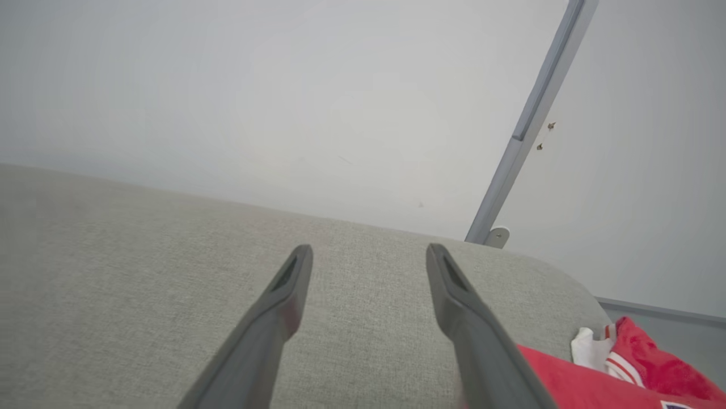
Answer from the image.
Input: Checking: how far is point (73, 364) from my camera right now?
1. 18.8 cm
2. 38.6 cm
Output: 1
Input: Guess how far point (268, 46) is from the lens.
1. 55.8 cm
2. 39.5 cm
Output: 2
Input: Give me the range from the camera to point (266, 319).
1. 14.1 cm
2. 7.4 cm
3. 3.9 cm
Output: 2
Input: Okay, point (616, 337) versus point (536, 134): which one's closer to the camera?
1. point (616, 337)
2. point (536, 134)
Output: 1
